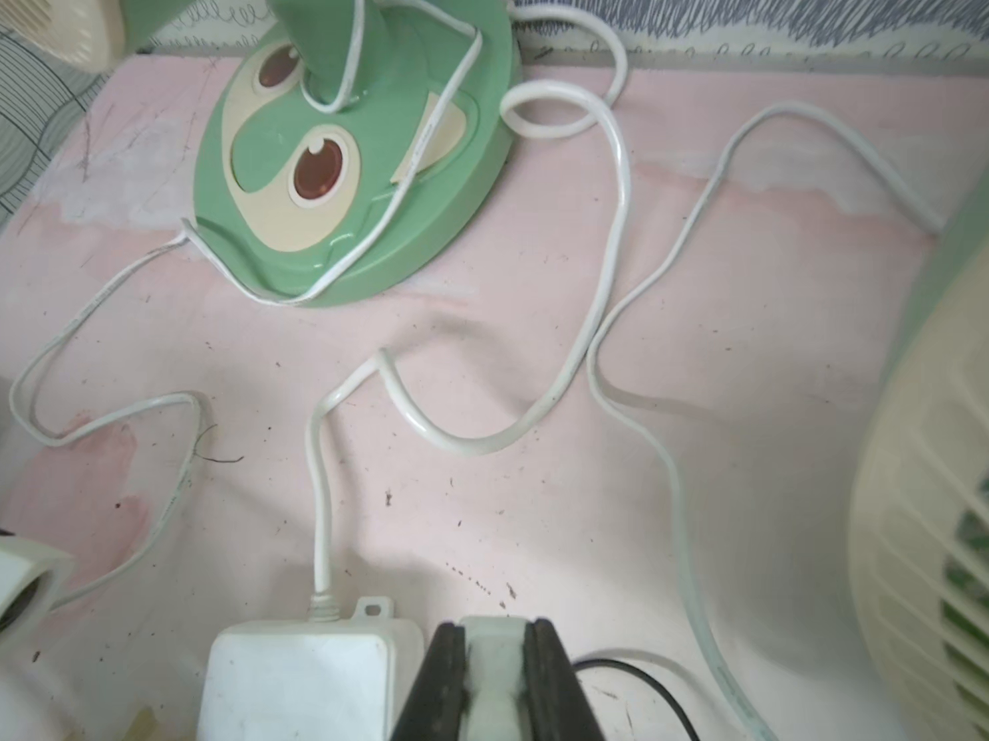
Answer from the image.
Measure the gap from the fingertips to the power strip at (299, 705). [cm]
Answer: 10
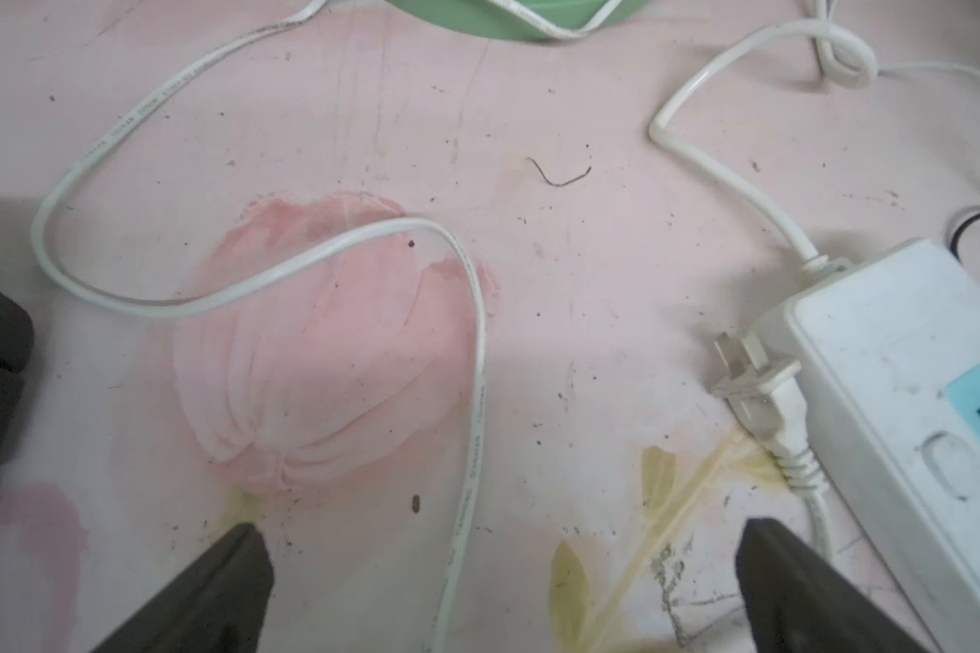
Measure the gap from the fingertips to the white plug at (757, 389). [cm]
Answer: 11
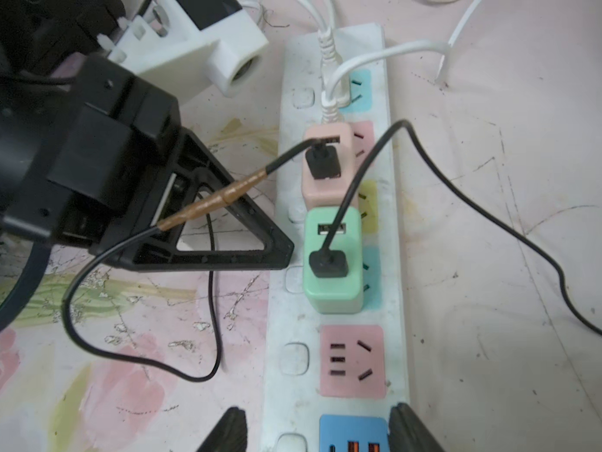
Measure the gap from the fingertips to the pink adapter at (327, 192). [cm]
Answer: 9
